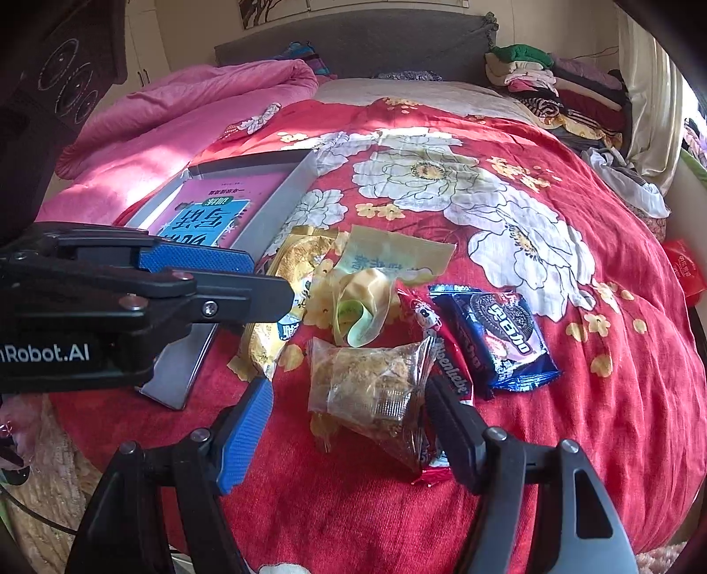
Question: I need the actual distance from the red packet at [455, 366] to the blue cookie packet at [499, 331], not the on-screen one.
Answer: Around 33 millimetres.

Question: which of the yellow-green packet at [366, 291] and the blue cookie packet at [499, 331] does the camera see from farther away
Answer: The yellow-green packet, it's more distant.

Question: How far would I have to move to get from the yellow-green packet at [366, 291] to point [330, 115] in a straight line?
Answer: Roughly 540 millimetres.

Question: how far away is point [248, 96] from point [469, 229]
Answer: They're about 790 millimetres apart.

